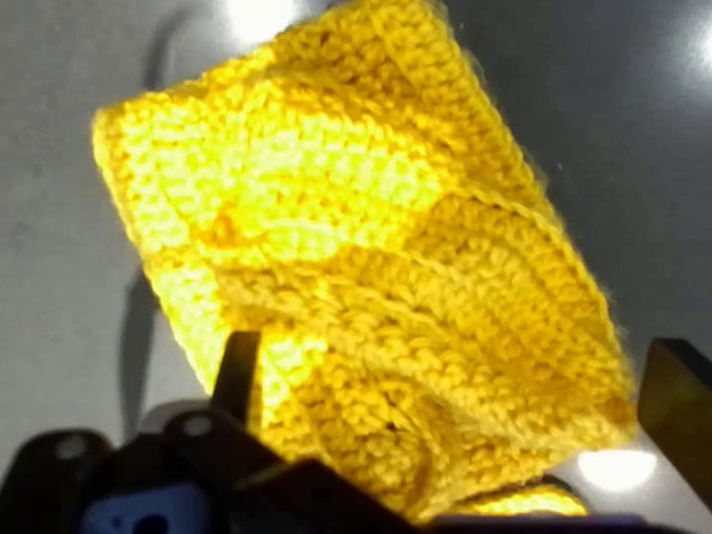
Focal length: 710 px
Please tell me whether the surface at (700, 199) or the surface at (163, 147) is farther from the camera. The surface at (700, 199)
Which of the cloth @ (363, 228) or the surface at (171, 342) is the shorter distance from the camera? The cloth @ (363, 228)
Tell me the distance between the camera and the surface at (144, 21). 10.3 inches
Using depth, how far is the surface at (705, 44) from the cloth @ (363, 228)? 6.4 inches
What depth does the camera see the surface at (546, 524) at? 3.8 inches
